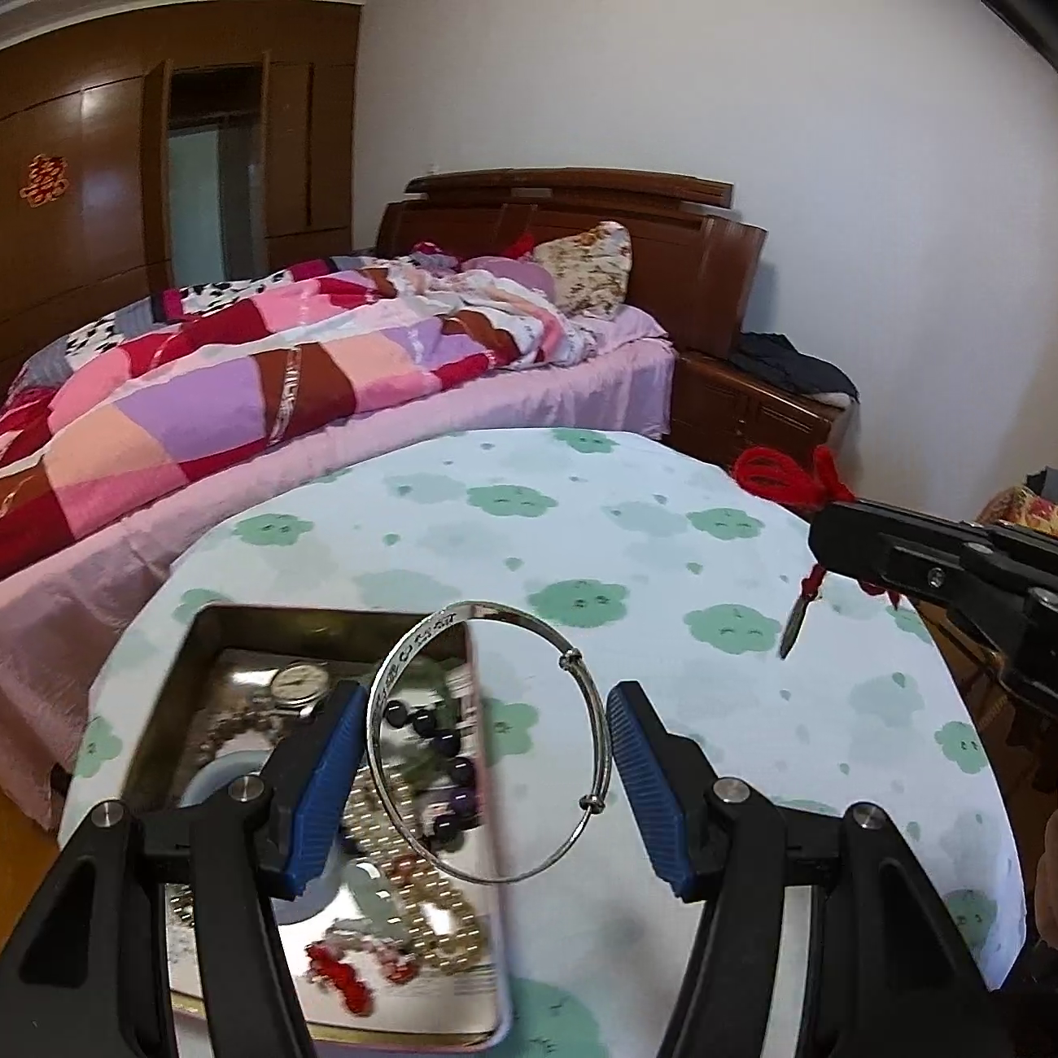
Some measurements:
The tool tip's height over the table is 11.1 cm.
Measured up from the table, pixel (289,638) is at 2.1 cm.
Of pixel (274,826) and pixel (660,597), pixel (274,826) is higher.
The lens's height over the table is 22.2 cm.
